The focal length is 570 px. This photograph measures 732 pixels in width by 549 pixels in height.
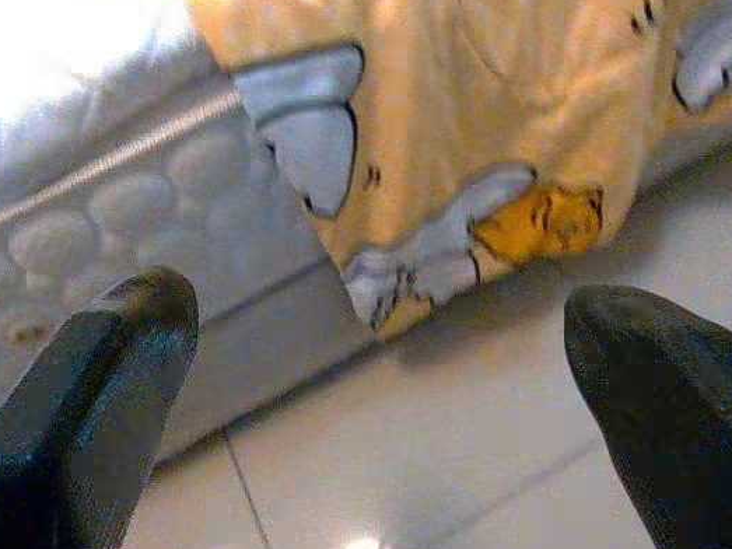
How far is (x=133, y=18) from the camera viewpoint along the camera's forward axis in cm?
40.1

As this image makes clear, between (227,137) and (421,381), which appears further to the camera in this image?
(421,381)

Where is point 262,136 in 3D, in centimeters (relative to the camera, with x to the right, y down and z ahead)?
(-8.6, -11.4, 46.1)

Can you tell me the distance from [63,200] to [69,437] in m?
0.425

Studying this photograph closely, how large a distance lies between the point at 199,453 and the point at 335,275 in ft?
1.190

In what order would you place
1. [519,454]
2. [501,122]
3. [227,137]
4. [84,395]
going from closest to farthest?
[84,395] < [227,137] < [501,122] < [519,454]

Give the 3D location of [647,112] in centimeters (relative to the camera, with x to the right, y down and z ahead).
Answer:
(29.9, -17.3, 60.9)

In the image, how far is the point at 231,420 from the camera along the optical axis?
80.7 cm

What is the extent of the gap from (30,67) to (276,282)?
300mm

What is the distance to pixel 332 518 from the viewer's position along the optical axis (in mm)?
738

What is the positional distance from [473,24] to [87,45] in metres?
0.314

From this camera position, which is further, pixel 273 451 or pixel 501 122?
pixel 273 451

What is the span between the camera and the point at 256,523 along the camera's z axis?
754 millimetres

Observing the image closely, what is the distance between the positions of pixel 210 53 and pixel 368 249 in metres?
0.257

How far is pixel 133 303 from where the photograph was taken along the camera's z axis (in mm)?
82

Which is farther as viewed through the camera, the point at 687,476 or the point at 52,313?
the point at 52,313

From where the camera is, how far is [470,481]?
0.722 metres

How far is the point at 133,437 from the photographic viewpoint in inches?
2.99

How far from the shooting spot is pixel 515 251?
2.176 ft

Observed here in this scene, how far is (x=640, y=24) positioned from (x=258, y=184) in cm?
39.6

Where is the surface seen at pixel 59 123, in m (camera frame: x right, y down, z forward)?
(-0.225, -0.110, 0.401)

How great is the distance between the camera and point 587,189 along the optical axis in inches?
24.44

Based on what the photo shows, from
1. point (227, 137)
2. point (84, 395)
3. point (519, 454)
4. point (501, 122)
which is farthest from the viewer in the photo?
point (519, 454)
